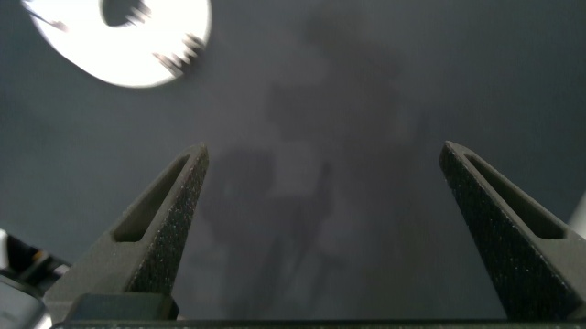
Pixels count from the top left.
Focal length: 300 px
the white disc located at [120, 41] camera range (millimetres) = 270
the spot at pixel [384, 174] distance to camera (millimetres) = 321
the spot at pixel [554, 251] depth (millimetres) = 73
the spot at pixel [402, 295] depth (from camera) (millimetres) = 336
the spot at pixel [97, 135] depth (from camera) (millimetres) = 276
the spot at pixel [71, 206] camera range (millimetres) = 277
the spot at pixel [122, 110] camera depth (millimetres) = 278
